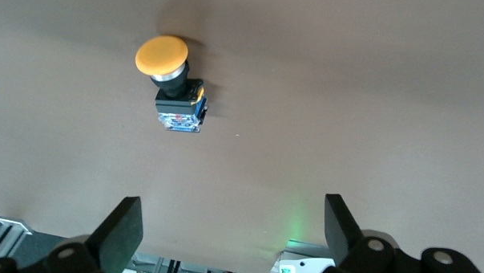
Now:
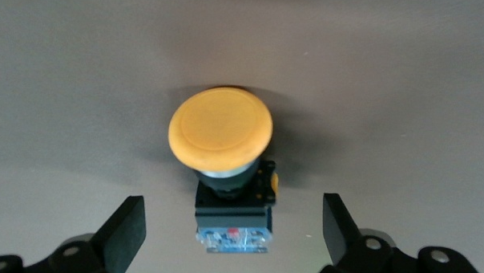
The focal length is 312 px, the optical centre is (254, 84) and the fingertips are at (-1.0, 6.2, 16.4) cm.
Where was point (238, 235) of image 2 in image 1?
[181, 119]
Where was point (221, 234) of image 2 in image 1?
[171, 118]
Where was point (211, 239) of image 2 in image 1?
[167, 121]
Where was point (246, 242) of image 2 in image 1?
[186, 125]
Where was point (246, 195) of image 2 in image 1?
[183, 96]
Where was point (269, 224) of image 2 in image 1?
[197, 115]
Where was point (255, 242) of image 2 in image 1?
[191, 124]
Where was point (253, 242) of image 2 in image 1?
[190, 124]
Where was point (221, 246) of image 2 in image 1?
[173, 126]
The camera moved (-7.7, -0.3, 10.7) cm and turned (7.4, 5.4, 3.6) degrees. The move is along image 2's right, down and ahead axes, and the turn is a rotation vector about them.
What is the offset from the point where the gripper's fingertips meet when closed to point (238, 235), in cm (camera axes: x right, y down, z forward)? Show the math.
Match in image 1: (181, 119)
Lens distortion: small
Corrected for the turn = (181, 119) rotated by (-7.4, -5.4, -3.6) degrees = (151, 168)
Shift in x = 151 - 238 = -87 px
Pixels from centre = 151 - 254 = -103 px
Depth = (focal length · move right - pixels from centre · move ahead) / shift = (312 · (-7.7) - (-103) · 10.7) / (-87) = (-2402.4 - (-1102.1)) / (-87) = -1300.3 / (-87) = 14.9 cm
Right of the camera = (x - centre x) · depth / focal length = (238 - 254) · 14.9 / 312 = -0.8 cm
Down from the camera = (y - centre y) · depth / focal length = (235 - 84) · 14.9 / 312 = 7.2 cm
From the fingertips = (right, down, depth) - fingertips = (-0.8, 7.2, 14.9) - (-1.0, 6.2, 16.4) = (0.2, 1.0, -1.5) cm
If I closed now, would that point be between the fingertips? yes
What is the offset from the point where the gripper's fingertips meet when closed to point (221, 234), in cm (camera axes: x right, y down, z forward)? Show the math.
Match in image 1: (171, 118)
Lens distortion: small
Corrected for the turn = (171, 118) rotated by (-7.4, -5.4, -3.6) degrees = (140, 168)
Shift in x = 140 - 221 = -81 px
Pixels from centre = 140 - 254 = -114 px
Depth = (focal length · move right - pixels from centre · move ahead) / shift = (312 · (-7.7) - (-114) · 10.7) / (-81) = (-2402.4 - (-1219.8)) / (-81) = -1182.6 / (-81) = 14.6 cm
Right of the camera = (x - centre x) · depth / focal length = (221 - 254) · 14.6 / 312 = -1.5 cm
Down from the camera = (y - centre y) · depth / focal length = (234 - 84) · 14.6 / 312 = 7.0 cm
From the fingertips = (right, down, depth) - fingertips = (-1.5, 7.0, 14.6) - (-1.0, 6.2, 16.4) = (-0.5, 0.8, -1.8) cm
If I closed now, would that point be between the fingertips? yes
